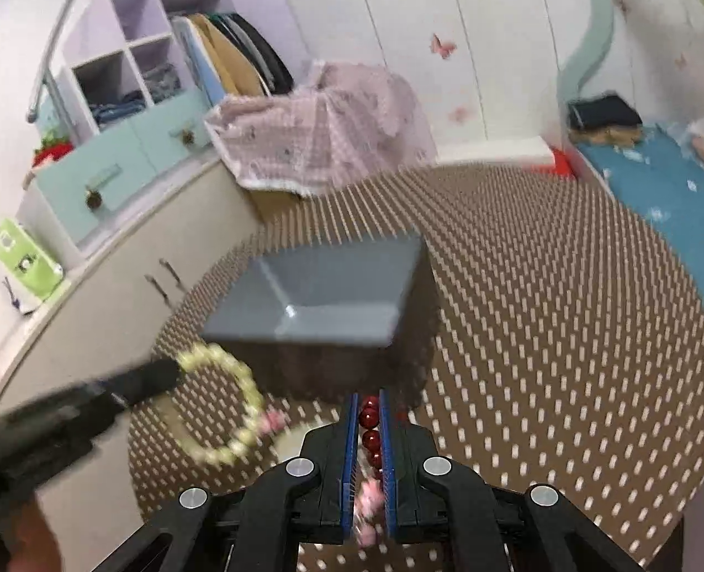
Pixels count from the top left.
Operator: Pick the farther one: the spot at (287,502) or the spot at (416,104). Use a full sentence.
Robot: Of the two, the spot at (287,502) and the spot at (416,104), the farther is the spot at (416,104).
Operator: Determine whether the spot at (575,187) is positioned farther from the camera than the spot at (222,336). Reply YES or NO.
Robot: YES
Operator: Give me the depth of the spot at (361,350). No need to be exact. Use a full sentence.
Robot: The camera sees the spot at (361,350) at a depth of 7 inches.
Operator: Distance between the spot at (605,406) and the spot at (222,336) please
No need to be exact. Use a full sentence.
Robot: The segment joining the spot at (605,406) and the spot at (222,336) has a length of 10 inches.
